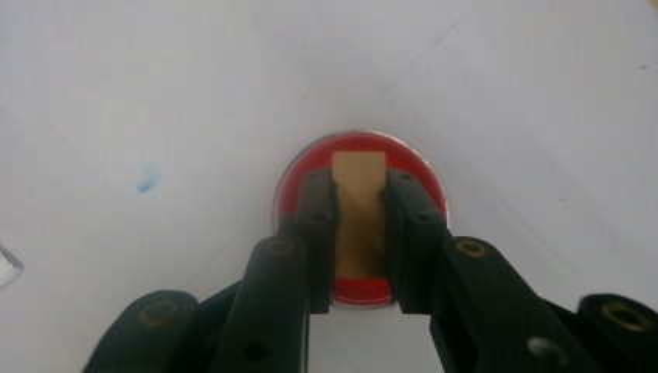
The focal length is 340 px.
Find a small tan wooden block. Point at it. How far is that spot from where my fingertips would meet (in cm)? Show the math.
Where the fingertips would meet: at (355, 206), depth ≈ 11.2 cm
Small tan wooden block: at (357, 167), depth ≈ 9.6 cm
Forward = object depth − fingertip depth = 9.6 − 11.2 = -1.6 cm
Right of the fingertips ≈ 0.0 cm
Down from the fingertips ≈ -1.2 cm
Straight-line distance = √(forward² + right² + down²) = √((-1.6)² + 0.0² + (-1.2)²) = 2.0 cm
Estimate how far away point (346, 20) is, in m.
0.175
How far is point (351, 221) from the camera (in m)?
0.095
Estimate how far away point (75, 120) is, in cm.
15.6
